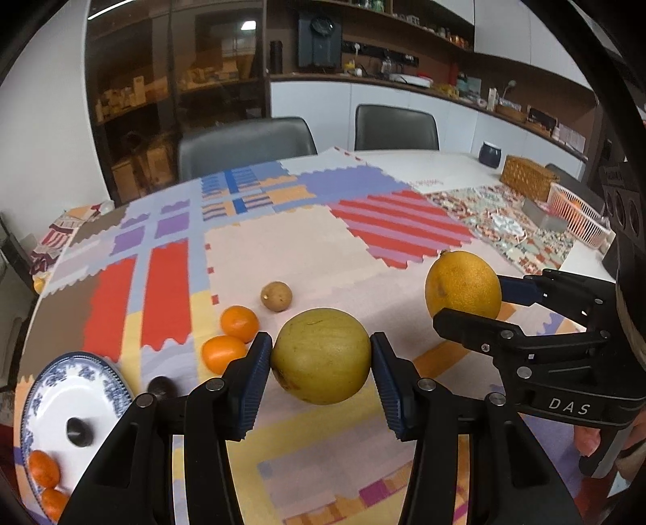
Q1. Give the pixel coordinates of a yellow-green round fruit. It may not be in the frame, in which case answer "unknown".
A1. column 321, row 355

Q2. Tell me if the spot at column 316, row 327 is nearer to the camera than 20 cm. Return a boolean.
A2. true

Q3. Find the depth of the patchwork tablecloth at column 283, row 250. Report lengths in cm. Digits only. It may not be in the frame, in which case answer "unknown".
A3. 30.3

Q4. Along the viewing direction, how far away is the spot at column 242, row 227, in cm? Digits only.
A4. 34.3

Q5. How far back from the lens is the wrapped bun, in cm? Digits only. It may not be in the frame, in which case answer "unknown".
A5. unknown

